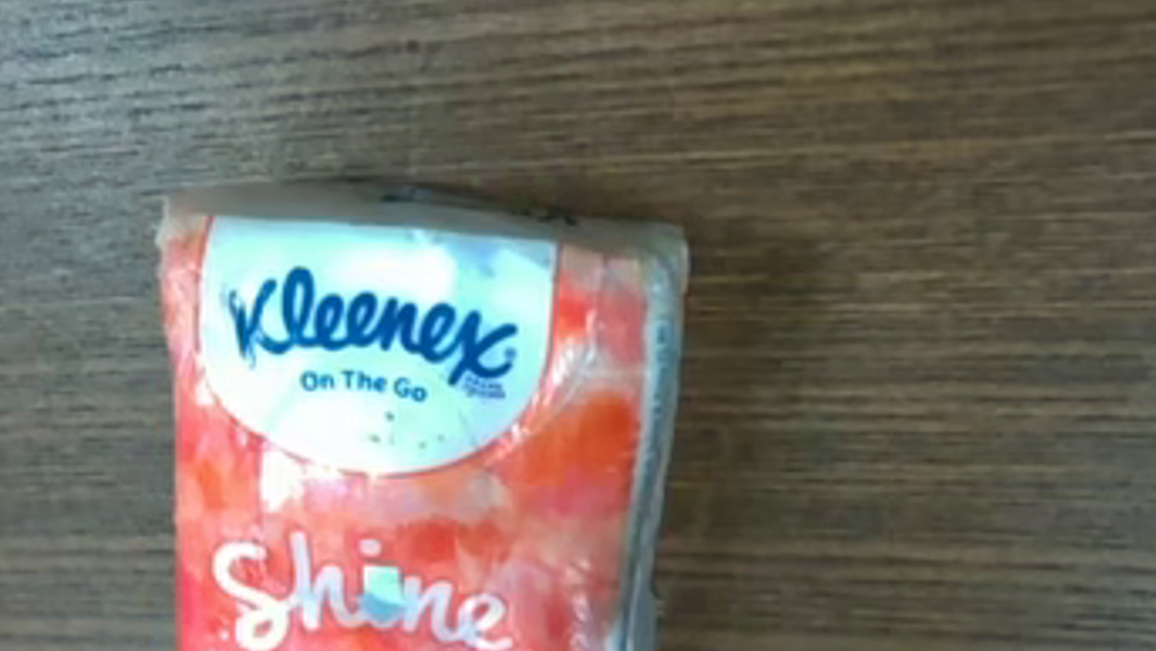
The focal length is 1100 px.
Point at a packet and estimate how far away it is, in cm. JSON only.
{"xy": [419, 338], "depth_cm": 10.8}
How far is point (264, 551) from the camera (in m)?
0.118
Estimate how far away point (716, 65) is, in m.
0.123
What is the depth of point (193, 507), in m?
0.119
